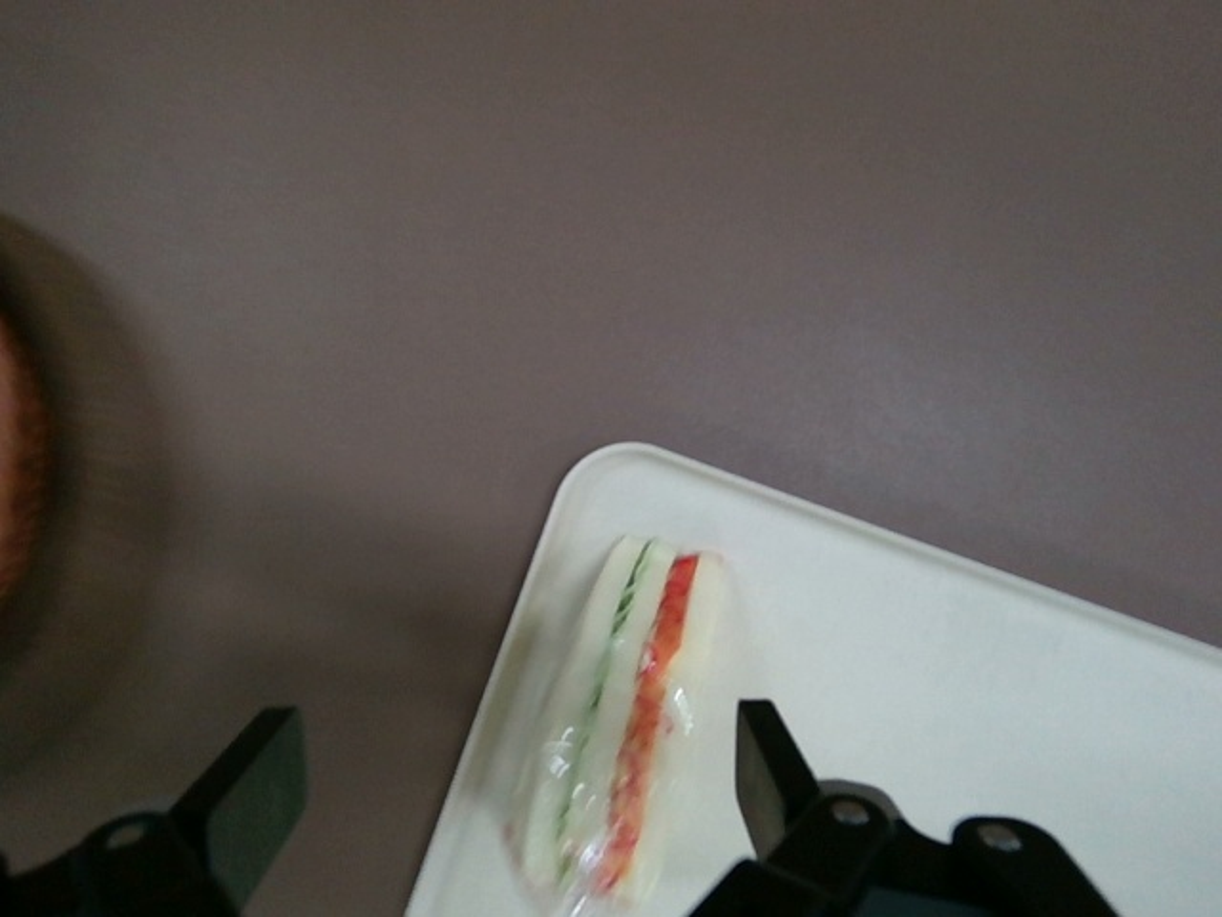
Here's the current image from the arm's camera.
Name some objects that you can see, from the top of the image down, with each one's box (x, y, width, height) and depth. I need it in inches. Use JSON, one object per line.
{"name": "brown round object", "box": [0, 315, 52, 293], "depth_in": 13.1}
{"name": "white tray", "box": [407, 443, 815, 474], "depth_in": 12.7}
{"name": "wrapped sandwich", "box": [510, 537, 216, 376], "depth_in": 12.5}

